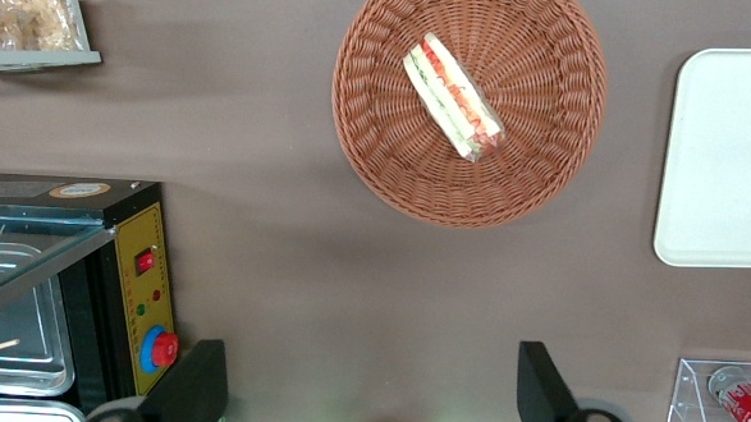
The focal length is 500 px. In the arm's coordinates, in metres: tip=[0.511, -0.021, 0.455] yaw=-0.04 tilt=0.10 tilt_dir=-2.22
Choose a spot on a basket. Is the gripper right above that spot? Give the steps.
Basket: pixel (384, 151)
Going straight down, the gripper lands at: (421, 141)
Offset right in the image ≈ -0.044 m
Offset up in the image ≈ -0.011 m
Image right, in the arm's axes = (cos(yaw), sin(yaw)) = (cos(-0.04), sin(-0.04)) = (0.999, -0.040)
Image up, in the arm's axes = (-sin(yaw), cos(yaw)) = (0.040, 0.999)
Move = offset right × image right + offset up × image up = -0.044 × (0.999, -0.040) + (-0.011) × (0.040, 0.999) = (-0.044, -0.009) m
Goal = tip + move = (0.511, -0.021) + (-0.044, -0.009) = (0.467, -0.030) m
Length of the move = √((-0.044)² + (-0.009)²) = 0.045 m
Lined up (within 0.02 m)? 0.045 ≥ 0.02, so no
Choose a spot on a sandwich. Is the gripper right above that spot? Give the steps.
Sandwich: pixel (450, 97)
Going straight down, the gripper lands at: (421, 141)
Offset right in the image ≈ 0.033 m
Offset up in the image ≈ 0.057 m
Image right, in the arm's axes = (cos(yaw), sin(yaw)) = (cos(-0.04), sin(-0.04)) = (0.999, -0.040)
Image up, in the arm's axes = (-sin(yaw), cos(yaw)) = (0.040, 0.999)
Move = offset right × image right + offset up × image up = 0.033 × (0.999, -0.040) + 0.057 × (0.040, 0.999) = (0.035, 0.056) m
Goal = tip + move = (0.511, -0.021) + (0.035, 0.056) = (0.546, 0.035) m
Length of the move = √(0.035² + 0.056²) = 0.066 m
Lined up (within 0.02 m)? 0.066 ≥ 0.02, so no
